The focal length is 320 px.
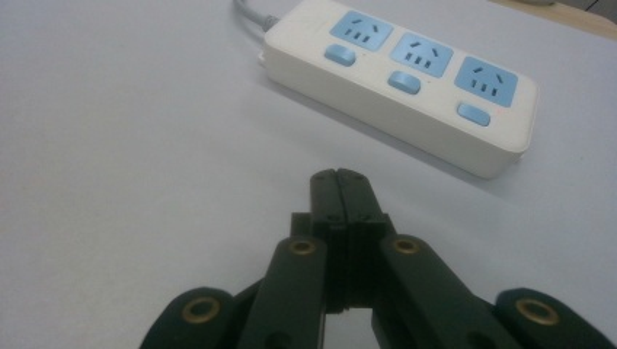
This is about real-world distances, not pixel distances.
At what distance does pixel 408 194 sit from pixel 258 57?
142mm

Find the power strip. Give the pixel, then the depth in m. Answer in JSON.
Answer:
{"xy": [406, 80], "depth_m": 0.179}

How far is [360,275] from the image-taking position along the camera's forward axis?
0.263 ft

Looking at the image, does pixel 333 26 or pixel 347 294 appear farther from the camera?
pixel 333 26

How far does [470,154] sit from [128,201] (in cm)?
18.5

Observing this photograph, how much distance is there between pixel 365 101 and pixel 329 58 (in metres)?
0.034

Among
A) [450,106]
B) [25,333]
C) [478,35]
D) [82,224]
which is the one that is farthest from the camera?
[478,35]

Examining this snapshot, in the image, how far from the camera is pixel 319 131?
0.643ft

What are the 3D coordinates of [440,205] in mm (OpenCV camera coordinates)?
(74, 17, 175)

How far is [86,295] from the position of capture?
137 millimetres

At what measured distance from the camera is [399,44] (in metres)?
0.201

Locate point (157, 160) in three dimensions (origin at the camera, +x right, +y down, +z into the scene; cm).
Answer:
(-8.3, -0.8, 17.6)

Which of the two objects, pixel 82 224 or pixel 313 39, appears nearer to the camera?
pixel 82 224

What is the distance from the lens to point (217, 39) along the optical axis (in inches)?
9.22

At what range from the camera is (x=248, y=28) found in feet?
0.804

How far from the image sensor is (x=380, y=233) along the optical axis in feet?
0.261

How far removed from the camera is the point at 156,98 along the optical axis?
20.0 centimetres

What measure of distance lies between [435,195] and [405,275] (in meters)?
0.127
